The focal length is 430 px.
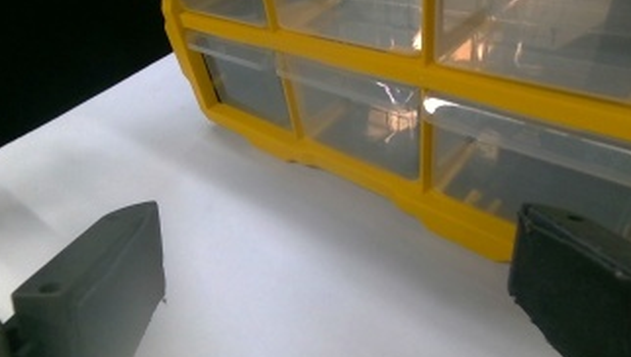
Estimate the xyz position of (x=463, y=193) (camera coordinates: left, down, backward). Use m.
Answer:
(-0.096, 0.010, -0.280)

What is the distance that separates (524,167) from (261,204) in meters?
0.20

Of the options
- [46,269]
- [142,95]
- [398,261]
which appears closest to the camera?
[46,269]

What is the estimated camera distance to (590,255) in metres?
0.08

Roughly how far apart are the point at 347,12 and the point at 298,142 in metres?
0.13

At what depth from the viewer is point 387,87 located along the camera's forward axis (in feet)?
0.85

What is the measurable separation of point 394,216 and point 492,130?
114 mm

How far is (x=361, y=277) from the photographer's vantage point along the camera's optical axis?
282 mm

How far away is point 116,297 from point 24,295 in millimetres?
16

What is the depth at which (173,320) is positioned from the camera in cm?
27.8

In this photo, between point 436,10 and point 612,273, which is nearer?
point 612,273

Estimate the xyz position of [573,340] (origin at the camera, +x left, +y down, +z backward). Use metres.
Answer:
(-0.049, 0.031, -0.082)

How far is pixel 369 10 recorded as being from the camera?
0.25 meters

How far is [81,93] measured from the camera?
3.618 ft

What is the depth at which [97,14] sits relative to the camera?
1.01 m

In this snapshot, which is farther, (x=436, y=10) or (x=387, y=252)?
(x=387, y=252)

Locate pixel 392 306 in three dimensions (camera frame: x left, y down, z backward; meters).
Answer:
(-0.048, 0.080, -0.262)

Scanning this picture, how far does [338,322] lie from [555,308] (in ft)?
0.62

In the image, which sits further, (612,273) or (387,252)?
(387,252)

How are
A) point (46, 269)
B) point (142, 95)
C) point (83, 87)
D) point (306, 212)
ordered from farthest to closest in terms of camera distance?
point (83, 87)
point (142, 95)
point (306, 212)
point (46, 269)

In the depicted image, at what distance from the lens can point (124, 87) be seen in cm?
56.5

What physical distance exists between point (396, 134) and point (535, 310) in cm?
20.9

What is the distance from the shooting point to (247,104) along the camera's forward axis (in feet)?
1.32
